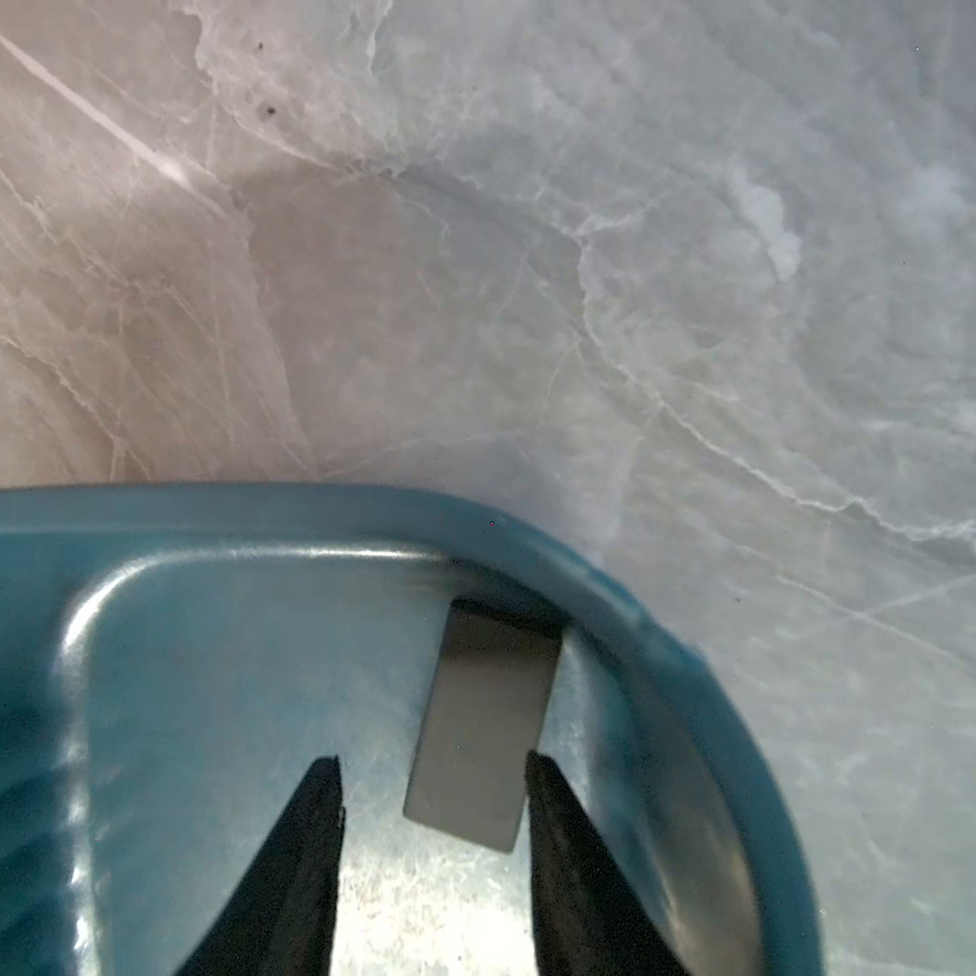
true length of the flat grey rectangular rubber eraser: 4 centimeters
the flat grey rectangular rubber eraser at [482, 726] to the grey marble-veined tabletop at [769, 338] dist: 10 centimeters
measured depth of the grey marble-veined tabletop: 11 centimeters
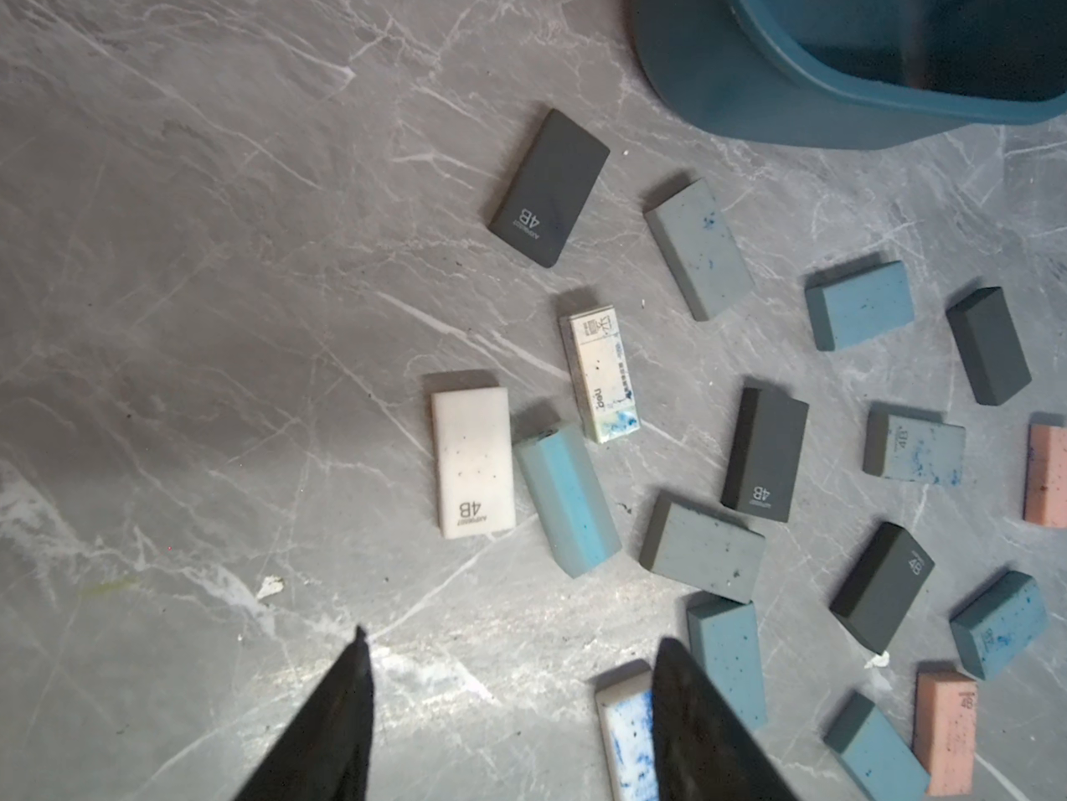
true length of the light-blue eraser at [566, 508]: 5 centimeters
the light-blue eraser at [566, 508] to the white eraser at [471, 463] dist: 3 centimeters
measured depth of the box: 17 centimeters
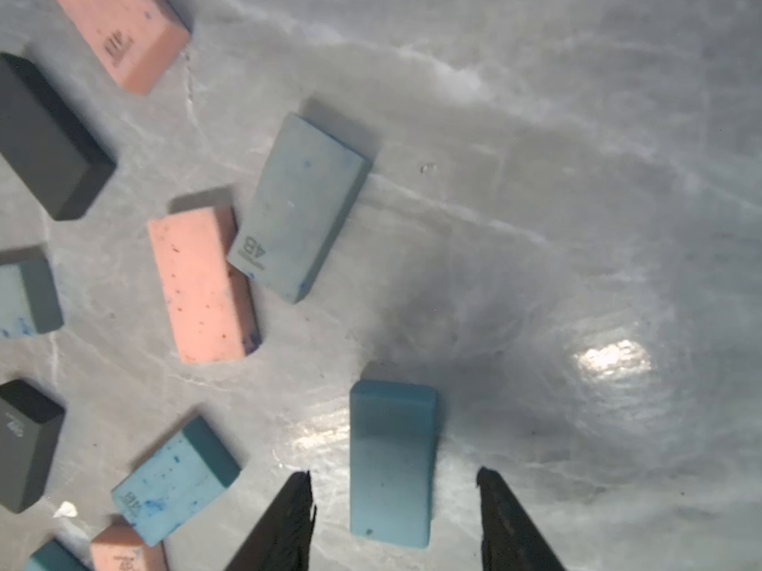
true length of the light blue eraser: 5 centimeters
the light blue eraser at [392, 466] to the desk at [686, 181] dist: 11 centimeters
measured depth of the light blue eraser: 11 centimeters
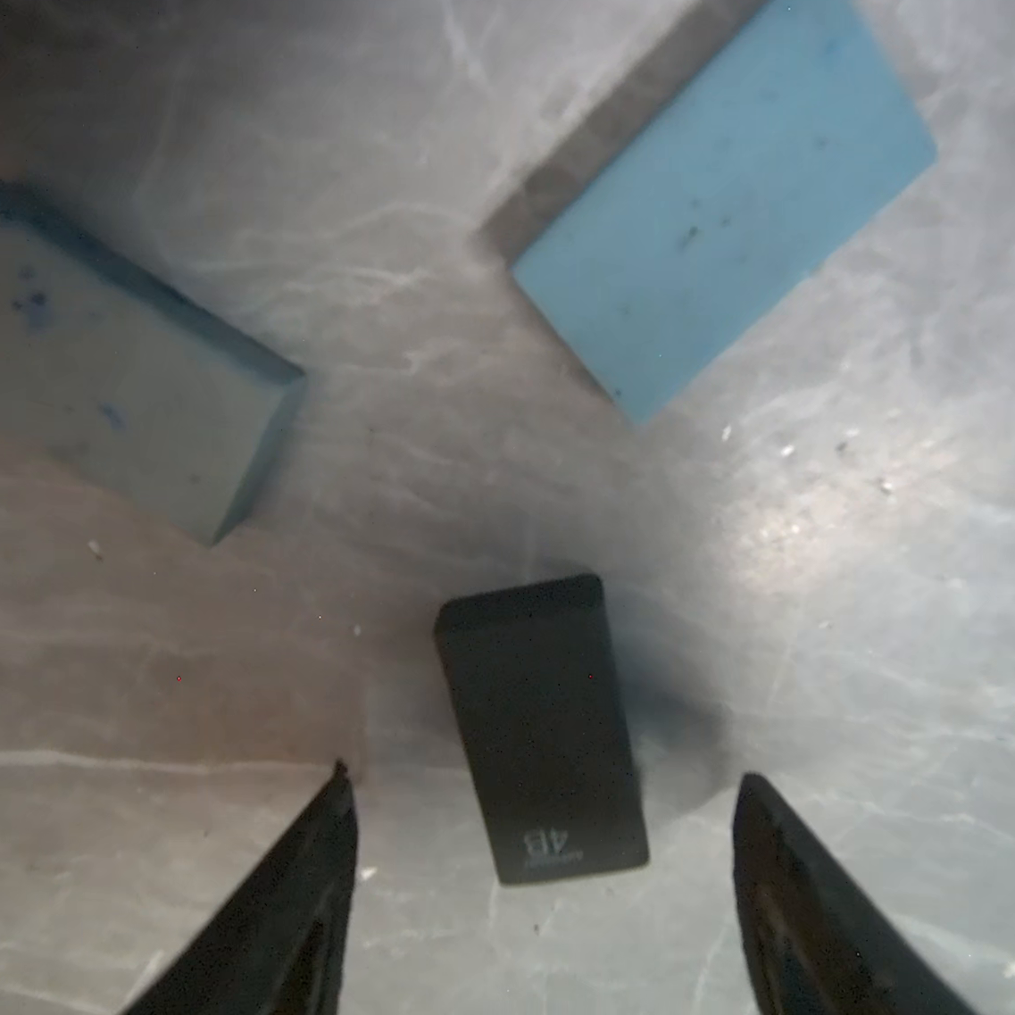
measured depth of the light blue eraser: 7 centimeters
